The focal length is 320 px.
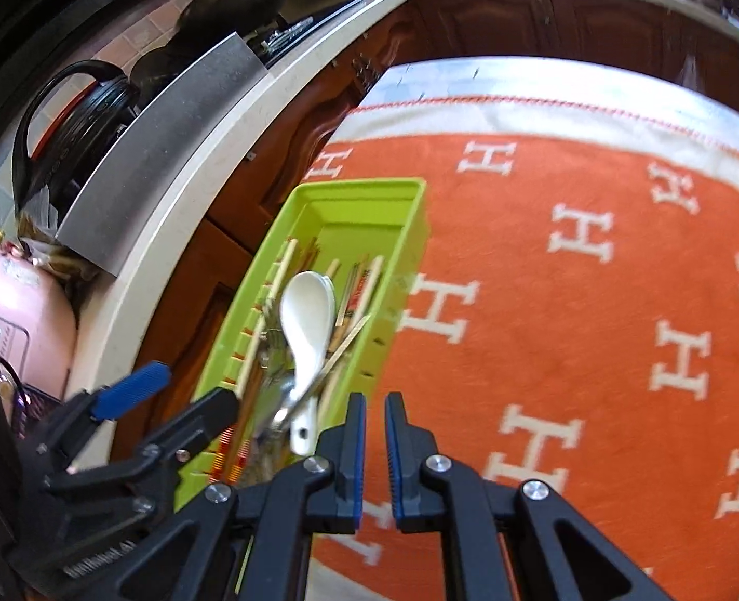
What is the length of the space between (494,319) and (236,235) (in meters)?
0.306

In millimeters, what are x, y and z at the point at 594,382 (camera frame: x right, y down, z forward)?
(130, 45, 145)

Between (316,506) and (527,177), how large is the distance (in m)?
0.261

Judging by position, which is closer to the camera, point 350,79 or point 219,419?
point 219,419

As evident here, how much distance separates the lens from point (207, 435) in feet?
0.361

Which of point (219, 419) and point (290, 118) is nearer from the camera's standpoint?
point (219, 419)

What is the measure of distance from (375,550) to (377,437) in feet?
0.249

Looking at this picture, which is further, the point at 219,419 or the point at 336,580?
the point at 336,580

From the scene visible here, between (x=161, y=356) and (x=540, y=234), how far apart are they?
37.6cm

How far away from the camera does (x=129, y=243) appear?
26.6 cm

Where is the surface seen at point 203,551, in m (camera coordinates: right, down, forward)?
(-0.034, 0.050, 0.042)

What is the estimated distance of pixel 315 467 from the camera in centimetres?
7.5

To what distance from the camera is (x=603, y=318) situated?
15.7 cm

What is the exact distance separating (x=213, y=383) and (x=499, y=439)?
0.199 meters

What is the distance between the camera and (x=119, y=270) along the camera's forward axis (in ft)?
0.856

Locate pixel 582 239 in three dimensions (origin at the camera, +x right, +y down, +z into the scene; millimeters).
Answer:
(148, -44, 183)

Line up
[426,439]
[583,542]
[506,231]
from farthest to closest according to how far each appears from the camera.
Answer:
[506,231], [426,439], [583,542]

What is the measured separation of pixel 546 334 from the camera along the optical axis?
6.71 inches

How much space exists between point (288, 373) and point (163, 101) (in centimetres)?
33.7

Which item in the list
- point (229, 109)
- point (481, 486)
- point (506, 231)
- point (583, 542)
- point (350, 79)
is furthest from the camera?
point (350, 79)

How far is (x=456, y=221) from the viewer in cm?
23.3

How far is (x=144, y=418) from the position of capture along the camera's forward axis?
275 mm

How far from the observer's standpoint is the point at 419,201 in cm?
19.6
